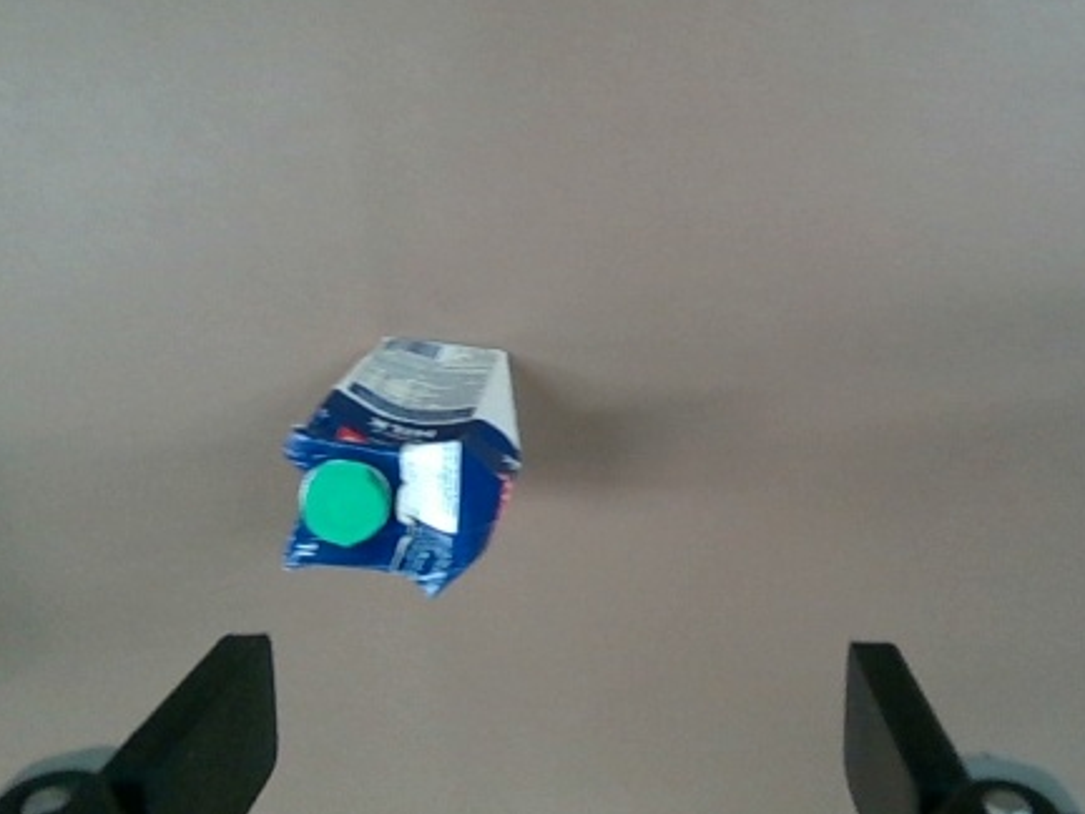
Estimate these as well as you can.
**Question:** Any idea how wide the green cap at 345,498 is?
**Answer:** The breadth of the green cap at 345,498 is about 34 mm.

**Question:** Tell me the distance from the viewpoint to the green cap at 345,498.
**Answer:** Along the camera's viewing axis, the green cap at 345,498 is 375 mm out.

